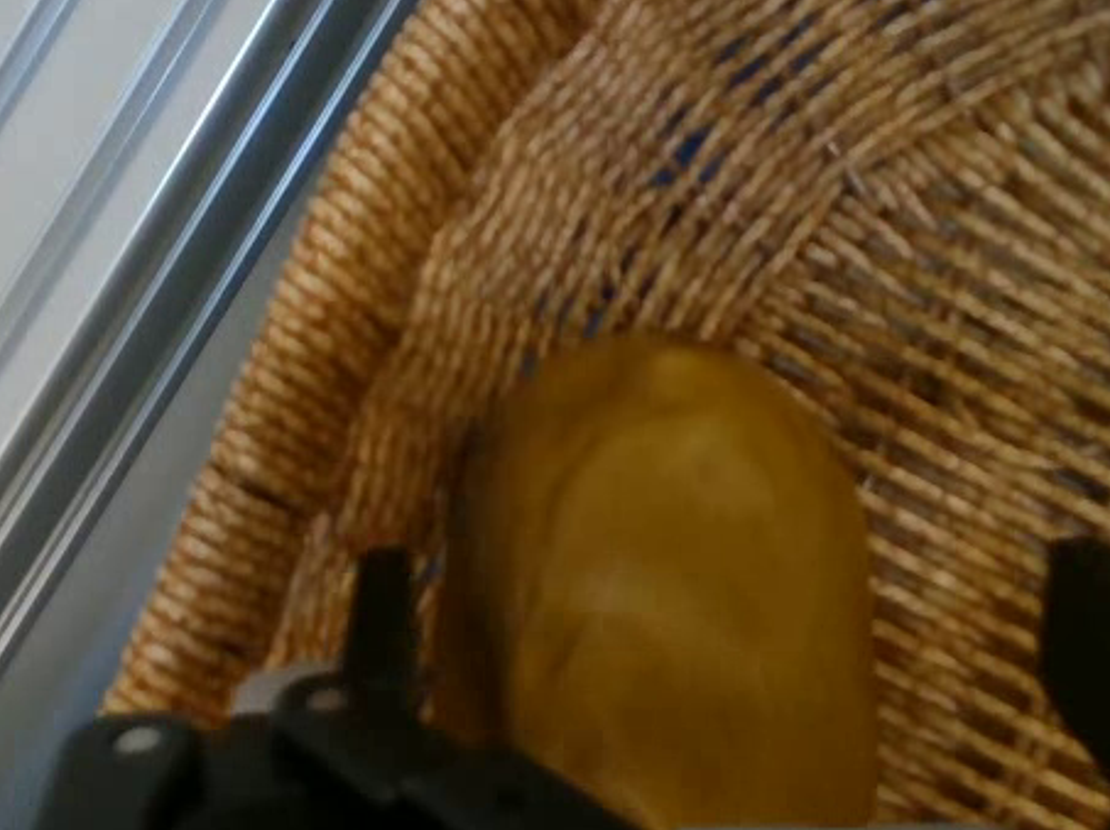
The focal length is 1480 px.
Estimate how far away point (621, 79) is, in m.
0.211
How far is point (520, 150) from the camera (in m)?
0.208
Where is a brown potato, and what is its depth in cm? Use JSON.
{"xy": [655, 593], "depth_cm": 17.6}
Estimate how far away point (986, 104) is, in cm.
22.6
